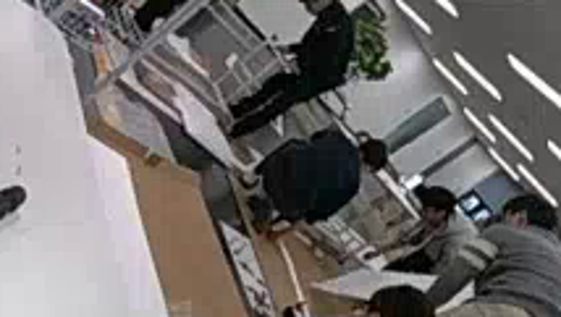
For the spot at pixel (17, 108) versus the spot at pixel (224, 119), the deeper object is the spot at pixel (224, 119).
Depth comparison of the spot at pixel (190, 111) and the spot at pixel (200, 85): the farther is the spot at pixel (200, 85).
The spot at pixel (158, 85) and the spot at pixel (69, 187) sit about 9.9 ft from each other.
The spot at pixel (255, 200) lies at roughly 12.7 ft from the camera.
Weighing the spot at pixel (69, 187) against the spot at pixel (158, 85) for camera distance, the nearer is the spot at pixel (69, 187).
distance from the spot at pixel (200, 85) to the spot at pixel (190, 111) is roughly 2.4 ft
